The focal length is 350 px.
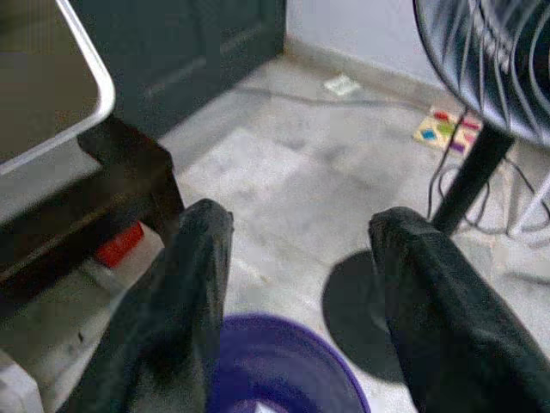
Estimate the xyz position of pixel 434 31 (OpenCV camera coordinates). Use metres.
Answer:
(0.115, -0.126, 0.253)

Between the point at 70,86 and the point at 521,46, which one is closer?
the point at 521,46

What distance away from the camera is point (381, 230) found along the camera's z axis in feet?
0.32

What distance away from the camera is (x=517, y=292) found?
0.78m

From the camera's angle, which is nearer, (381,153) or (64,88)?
(64,88)

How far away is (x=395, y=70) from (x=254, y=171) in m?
0.62

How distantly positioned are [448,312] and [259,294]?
2.451ft

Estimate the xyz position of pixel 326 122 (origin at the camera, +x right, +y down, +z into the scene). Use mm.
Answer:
(163, -263, 1124)

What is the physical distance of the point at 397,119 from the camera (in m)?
1.14

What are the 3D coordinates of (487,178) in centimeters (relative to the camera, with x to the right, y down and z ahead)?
(26.2, -3.3, 43.2)

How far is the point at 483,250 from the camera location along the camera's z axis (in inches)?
32.92

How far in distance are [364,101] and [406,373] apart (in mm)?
1215

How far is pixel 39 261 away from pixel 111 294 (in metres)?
0.45

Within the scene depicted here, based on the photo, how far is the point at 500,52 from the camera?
243 mm

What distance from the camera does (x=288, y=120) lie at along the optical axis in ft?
3.72

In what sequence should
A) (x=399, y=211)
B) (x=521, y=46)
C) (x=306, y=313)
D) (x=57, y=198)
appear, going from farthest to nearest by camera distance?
(x=306, y=313), (x=57, y=198), (x=521, y=46), (x=399, y=211)

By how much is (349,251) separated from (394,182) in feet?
0.87

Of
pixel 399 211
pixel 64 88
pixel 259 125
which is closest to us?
pixel 399 211

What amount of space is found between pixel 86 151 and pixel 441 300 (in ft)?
1.53

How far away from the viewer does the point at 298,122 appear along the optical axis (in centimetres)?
112.4

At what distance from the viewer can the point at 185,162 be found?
1.02m

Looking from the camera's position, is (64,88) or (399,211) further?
(64,88)

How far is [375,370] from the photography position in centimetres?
68.4
